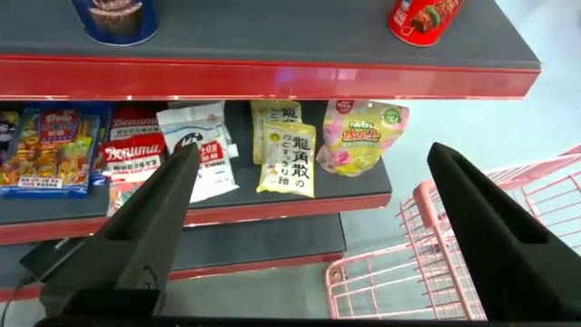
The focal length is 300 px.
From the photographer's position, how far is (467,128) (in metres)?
1.557

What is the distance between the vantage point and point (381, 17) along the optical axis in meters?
0.376

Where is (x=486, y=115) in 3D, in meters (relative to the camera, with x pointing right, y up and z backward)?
(1.082, 0.267, -1.619)

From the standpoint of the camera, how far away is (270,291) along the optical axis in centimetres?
104.5

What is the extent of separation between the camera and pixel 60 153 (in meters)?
0.613

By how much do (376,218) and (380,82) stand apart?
3.104 ft

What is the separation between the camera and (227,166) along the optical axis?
66.1cm

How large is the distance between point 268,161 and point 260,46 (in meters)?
0.393

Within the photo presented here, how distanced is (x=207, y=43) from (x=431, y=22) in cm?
25.1

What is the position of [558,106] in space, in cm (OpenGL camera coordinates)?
(158.7, 34.1, -173.8)

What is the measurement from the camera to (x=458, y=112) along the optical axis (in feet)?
5.266

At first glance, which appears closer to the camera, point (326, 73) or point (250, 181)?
point (326, 73)

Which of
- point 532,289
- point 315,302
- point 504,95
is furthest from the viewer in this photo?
point 315,302

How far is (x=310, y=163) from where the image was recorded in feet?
2.326

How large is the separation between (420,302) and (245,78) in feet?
3.609

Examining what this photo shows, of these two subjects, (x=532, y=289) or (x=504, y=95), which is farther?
(x=504, y=95)

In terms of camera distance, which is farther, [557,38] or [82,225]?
[557,38]

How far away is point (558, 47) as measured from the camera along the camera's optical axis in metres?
2.004

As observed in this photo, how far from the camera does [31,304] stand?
0.885 m

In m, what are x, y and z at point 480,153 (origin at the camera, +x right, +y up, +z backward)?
(0.972, 0.059, -1.496)

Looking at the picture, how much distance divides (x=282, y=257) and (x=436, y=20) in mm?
847

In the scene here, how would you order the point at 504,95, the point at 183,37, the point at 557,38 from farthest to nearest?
the point at 557,38 → the point at 504,95 → the point at 183,37

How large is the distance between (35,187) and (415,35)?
2.309 ft
